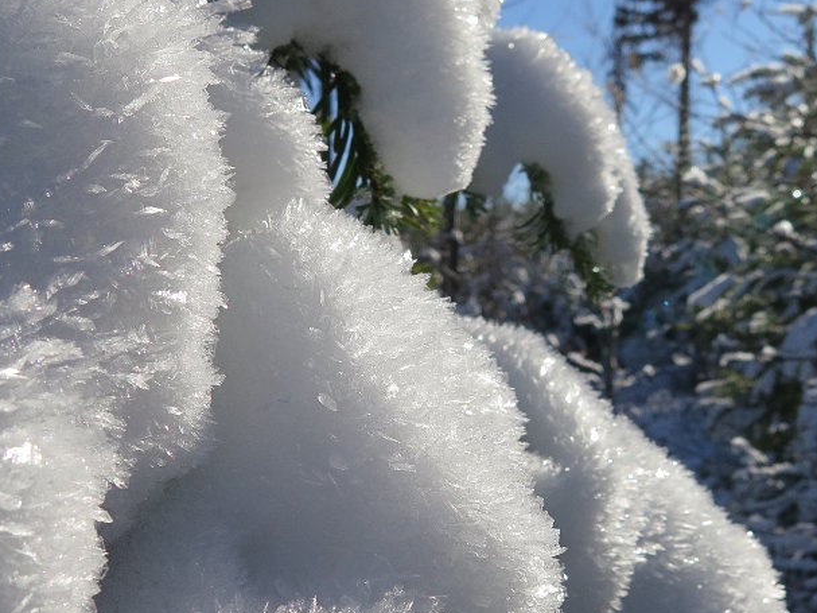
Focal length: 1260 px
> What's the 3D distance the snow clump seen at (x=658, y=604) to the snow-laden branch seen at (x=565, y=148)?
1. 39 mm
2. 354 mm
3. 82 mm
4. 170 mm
4
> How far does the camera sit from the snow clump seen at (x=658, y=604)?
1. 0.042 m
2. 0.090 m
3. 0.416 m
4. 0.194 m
3
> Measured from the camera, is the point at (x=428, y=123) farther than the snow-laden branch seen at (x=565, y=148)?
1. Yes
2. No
2
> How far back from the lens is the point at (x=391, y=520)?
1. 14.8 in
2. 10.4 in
2
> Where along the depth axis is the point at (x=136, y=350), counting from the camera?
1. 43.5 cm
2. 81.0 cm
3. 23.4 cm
3
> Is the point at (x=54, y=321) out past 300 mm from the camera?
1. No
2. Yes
1
